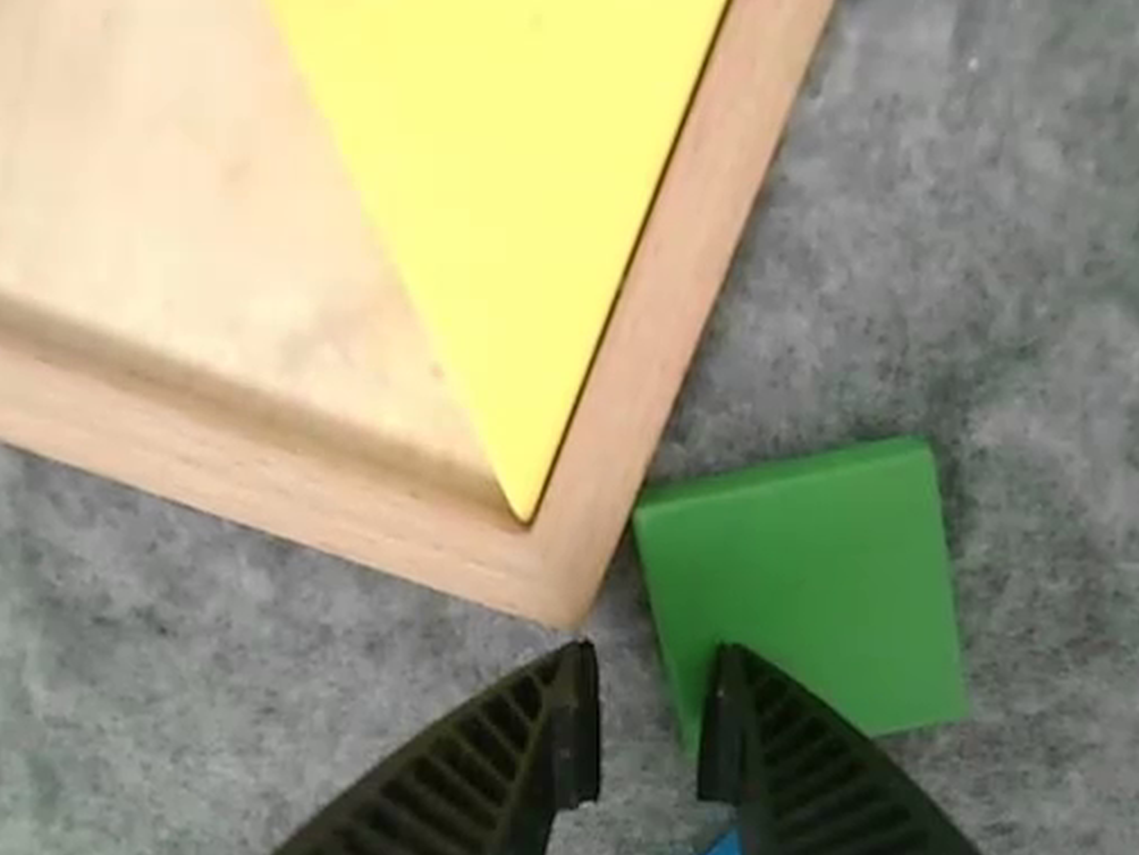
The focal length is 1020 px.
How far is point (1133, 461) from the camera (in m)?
0.13
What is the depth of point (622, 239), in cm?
11.2
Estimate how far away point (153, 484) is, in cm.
11.5
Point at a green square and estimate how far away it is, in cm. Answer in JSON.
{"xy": [811, 574], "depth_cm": 12.2}
